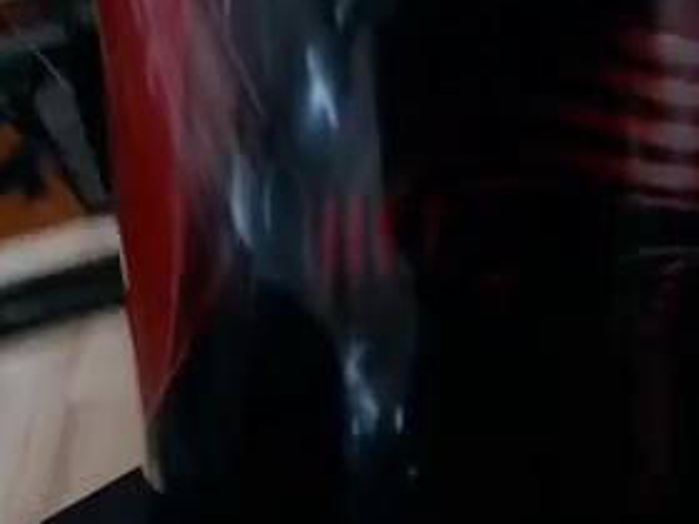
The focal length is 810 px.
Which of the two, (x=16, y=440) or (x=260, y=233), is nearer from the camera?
(x=260, y=233)

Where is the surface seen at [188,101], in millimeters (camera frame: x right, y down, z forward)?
(-13, -13, 70)

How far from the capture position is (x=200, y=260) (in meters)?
0.072

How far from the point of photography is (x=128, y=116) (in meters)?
0.073

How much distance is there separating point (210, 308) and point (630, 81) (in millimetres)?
39

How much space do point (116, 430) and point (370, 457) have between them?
1.884 ft

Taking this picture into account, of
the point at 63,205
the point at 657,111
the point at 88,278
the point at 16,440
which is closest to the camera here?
the point at 657,111

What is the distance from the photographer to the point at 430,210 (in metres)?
0.065

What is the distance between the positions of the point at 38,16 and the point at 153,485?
11.627 ft

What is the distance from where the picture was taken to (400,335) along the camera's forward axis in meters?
0.066

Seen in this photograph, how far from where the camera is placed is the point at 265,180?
0.068 meters

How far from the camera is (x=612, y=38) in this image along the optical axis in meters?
0.062

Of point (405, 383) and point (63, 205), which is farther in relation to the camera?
point (63, 205)

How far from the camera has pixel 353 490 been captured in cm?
6.9

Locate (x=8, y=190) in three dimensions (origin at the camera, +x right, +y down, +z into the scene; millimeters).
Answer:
(-863, -176, 2136)

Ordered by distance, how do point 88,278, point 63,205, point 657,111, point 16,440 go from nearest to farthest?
1. point 657,111
2. point 16,440
3. point 88,278
4. point 63,205

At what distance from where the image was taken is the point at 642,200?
0.206 feet

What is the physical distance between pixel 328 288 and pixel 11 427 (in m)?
0.644

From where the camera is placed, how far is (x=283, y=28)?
0.217ft

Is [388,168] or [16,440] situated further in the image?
[16,440]

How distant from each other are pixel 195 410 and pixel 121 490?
1.8 cm

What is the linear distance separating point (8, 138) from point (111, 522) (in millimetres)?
2301

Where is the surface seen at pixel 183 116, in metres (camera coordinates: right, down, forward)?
(-0.014, -0.012, 0.070)
